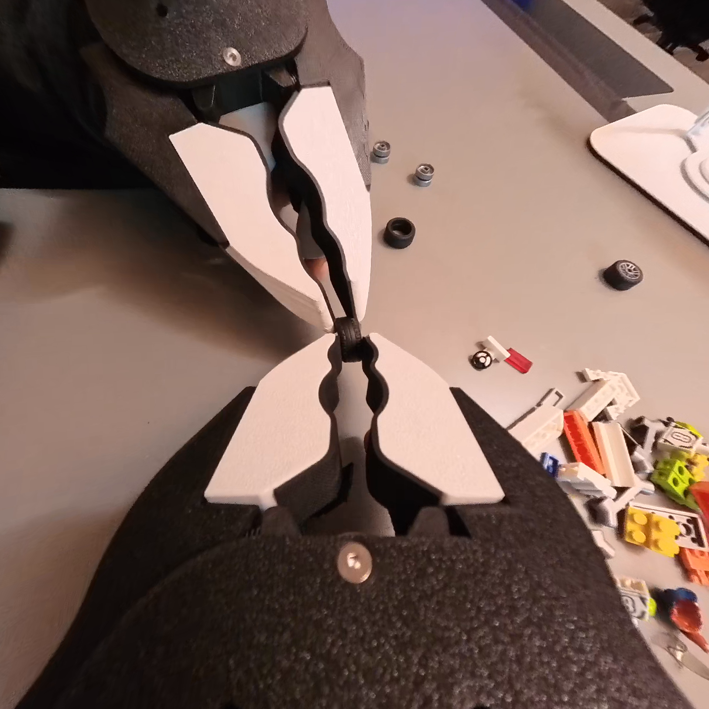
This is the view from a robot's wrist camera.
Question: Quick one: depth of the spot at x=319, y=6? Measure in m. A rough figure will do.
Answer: 0.11 m

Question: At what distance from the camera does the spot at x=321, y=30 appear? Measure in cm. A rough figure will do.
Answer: 11 cm

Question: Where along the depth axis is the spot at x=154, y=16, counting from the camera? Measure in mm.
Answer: 97 mm

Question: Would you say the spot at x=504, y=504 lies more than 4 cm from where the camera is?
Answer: Yes

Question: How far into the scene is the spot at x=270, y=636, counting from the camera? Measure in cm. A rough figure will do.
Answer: 4 cm

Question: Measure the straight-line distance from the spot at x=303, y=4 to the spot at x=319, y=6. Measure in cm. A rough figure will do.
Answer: 1 cm

